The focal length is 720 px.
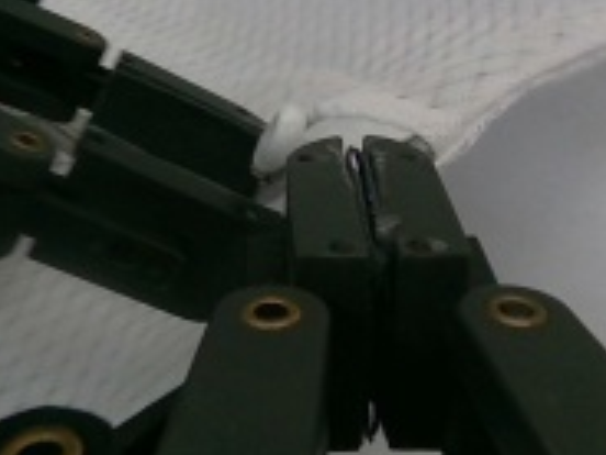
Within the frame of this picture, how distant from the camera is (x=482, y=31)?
208 mm

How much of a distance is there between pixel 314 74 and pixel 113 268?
0.114 meters

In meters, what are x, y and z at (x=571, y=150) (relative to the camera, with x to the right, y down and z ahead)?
(0.071, -0.021, 0.188)

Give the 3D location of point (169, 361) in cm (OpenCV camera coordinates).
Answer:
(-3.1, 3.1, 16.9)

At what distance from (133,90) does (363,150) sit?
0.174ft

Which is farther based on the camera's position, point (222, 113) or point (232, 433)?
point (222, 113)

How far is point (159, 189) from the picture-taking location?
112 mm

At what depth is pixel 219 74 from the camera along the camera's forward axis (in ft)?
0.747

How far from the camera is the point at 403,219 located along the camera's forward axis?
0.087 meters

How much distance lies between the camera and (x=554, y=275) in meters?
0.165

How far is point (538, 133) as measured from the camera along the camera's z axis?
0.193m

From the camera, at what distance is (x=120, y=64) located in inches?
5.53

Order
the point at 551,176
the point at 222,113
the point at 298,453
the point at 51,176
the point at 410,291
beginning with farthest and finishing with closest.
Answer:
the point at 551,176 → the point at 222,113 → the point at 51,176 → the point at 410,291 → the point at 298,453

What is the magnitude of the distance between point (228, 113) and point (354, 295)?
0.265ft

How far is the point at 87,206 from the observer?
0.393 ft

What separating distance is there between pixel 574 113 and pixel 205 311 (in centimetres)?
12.6

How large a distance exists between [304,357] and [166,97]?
89 mm

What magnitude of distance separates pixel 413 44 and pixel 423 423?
15.1 cm

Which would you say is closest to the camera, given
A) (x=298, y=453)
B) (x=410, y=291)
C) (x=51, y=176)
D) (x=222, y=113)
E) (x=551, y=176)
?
(x=298, y=453)

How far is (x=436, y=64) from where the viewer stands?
204mm

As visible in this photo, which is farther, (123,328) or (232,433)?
(123,328)

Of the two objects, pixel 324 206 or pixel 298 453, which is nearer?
pixel 298 453

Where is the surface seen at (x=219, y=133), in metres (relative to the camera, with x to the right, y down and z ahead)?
(-0.018, -0.020, 0.150)
